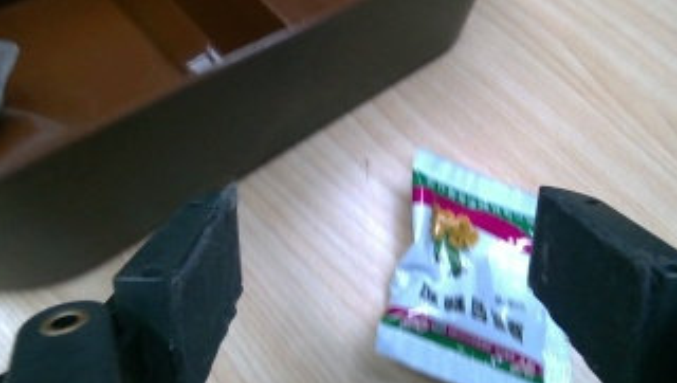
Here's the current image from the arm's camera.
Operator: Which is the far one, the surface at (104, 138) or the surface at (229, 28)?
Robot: the surface at (229, 28)
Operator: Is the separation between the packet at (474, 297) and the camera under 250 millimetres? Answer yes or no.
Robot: yes
